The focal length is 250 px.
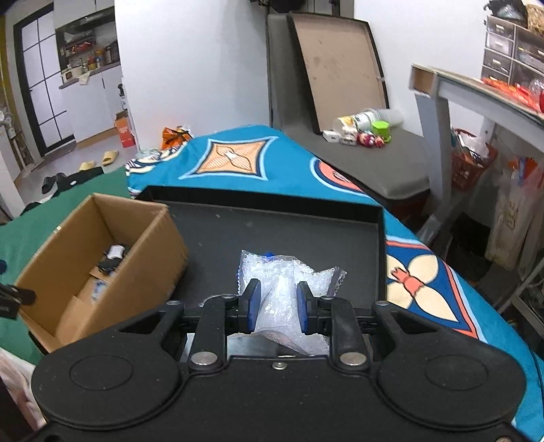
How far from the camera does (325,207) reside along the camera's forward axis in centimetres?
33.0

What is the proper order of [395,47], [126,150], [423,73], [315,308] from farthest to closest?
1. [126,150]
2. [395,47]
3. [423,73]
4. [315,308]

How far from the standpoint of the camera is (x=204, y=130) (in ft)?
4.62

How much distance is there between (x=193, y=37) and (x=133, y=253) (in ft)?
4.49

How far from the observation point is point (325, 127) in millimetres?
655

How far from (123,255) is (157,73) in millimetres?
1257

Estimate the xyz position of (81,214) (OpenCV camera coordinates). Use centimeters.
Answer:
(-25.2, -1.3, 25.0)

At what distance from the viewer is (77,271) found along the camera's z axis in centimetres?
24.6

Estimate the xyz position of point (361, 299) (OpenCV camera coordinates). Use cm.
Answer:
(8.5, 7.9, 24.8)

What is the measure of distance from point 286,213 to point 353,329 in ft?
0.93

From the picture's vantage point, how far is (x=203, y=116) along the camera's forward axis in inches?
53.32

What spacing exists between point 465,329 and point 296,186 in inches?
12.71

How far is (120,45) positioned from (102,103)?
121.3 cm

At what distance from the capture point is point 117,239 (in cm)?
30.3

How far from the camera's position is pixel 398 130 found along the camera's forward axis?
705mm

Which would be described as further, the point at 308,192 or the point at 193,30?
the point at 193,30

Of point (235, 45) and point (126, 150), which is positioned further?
point (126, 150)

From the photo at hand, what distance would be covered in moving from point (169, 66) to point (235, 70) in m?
0.39

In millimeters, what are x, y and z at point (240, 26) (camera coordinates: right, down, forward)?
(-224, -1110, 1094)

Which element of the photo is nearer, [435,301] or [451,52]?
[435,301]

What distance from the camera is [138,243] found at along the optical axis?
20.2 centimetres

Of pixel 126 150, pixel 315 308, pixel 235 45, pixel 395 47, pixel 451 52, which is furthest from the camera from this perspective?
pixel 126 150

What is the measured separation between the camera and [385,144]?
2.038 feet
